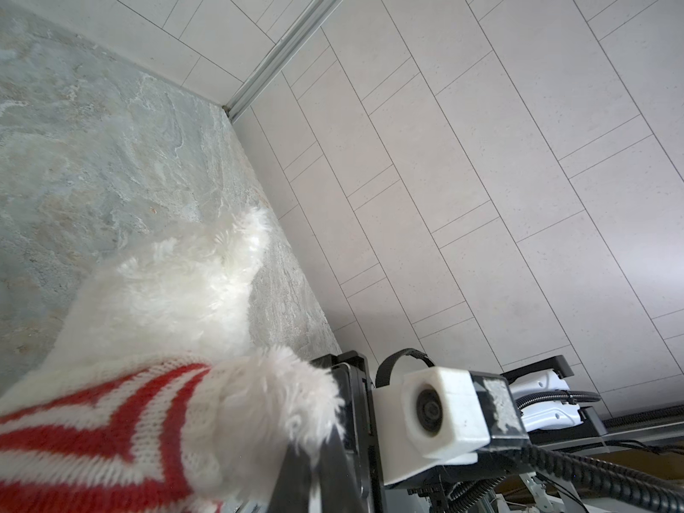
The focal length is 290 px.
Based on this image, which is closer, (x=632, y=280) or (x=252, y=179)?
(x=632, y=280)

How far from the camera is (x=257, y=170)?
0.82 m

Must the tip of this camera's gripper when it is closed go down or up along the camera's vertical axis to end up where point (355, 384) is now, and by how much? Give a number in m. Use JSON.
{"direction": "down", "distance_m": 0.020}

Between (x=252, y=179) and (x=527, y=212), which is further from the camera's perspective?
(x=252, y=179)

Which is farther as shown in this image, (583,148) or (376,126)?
(376,126)

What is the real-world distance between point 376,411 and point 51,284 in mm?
347

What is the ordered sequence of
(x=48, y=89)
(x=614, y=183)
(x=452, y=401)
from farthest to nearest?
(x=614, y=183)
(x=48, y=89)
(x=452, y=401)

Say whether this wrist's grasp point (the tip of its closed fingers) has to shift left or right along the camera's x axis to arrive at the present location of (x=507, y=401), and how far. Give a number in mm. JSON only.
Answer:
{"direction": "right", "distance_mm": 89}

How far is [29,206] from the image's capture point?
11.30 inches

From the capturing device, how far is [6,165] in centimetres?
28.6

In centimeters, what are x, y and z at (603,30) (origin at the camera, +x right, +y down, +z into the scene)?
(43.5, -35.3, 55.5)

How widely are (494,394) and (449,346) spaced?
59.0cm

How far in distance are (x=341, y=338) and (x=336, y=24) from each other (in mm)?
720

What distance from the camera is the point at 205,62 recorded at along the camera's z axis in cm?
65.4

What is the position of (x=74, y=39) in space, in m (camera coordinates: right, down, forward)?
(-0.441, -0.335, 0.450)

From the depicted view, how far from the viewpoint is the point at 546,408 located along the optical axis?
0.35 meters

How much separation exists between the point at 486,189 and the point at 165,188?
0.62 m

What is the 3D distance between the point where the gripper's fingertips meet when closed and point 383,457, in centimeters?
10.6

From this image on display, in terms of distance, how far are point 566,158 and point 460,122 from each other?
0.20 metres

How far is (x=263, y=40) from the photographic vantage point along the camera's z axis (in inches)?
27.56

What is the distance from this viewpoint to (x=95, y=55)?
0.47 metres

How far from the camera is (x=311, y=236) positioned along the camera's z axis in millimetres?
780

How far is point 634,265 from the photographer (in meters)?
0.56

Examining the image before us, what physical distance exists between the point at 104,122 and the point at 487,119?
2.255ft

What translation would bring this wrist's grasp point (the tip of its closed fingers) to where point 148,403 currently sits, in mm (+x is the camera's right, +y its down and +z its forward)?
(-57, -9, 0)

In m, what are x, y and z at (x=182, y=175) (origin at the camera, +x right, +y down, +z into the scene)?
(-0.298, -0.140, 0.514)

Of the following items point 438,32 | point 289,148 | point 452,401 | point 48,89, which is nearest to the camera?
point 452,401
